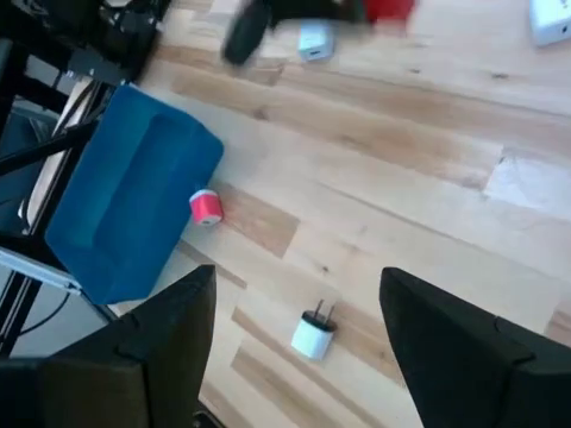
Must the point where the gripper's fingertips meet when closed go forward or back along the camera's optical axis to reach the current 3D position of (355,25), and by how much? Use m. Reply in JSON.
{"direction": "forward", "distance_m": 0.183}

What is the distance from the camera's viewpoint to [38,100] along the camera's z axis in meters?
1.371

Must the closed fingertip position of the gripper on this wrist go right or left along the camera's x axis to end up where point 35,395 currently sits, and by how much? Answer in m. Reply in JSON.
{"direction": "left", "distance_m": 0.027}

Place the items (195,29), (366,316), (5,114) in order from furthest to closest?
(5,114) → (195,29) → (366,316)

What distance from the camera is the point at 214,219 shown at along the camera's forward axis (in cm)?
46.2

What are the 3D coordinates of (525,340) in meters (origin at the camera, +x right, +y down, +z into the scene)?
(0.040, 0.021, 0.067)

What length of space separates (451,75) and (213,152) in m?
0.274

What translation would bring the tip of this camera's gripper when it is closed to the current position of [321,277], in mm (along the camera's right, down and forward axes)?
(32, 45, 280)

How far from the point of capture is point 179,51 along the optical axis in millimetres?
586

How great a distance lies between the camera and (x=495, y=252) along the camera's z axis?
32.1 centimetres

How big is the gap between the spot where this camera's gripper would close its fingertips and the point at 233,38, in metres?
0.202

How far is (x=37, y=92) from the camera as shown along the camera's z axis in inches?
53.61

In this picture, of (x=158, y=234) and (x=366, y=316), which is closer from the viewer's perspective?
(x=366, y=316)

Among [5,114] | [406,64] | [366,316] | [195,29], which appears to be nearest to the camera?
[366,316]

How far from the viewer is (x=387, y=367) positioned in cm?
34.0

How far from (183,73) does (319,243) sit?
35.0 centimetres

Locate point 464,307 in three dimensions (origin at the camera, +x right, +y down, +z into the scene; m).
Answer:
(0.037, 0.019, 0.081)

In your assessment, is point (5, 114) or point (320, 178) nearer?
point (320, 178)

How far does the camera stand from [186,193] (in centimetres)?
47.3

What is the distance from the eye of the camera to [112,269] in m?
0.536

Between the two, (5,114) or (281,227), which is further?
(5,114)

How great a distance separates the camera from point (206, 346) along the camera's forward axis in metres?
0.093

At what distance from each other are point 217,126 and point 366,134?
8.20 inches

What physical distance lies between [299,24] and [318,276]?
23.1cm

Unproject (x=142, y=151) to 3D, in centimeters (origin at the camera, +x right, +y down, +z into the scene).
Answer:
(-21.7, -9.4, 57.2)

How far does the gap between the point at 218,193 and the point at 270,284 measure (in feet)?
0.458

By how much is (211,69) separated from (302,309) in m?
0.359
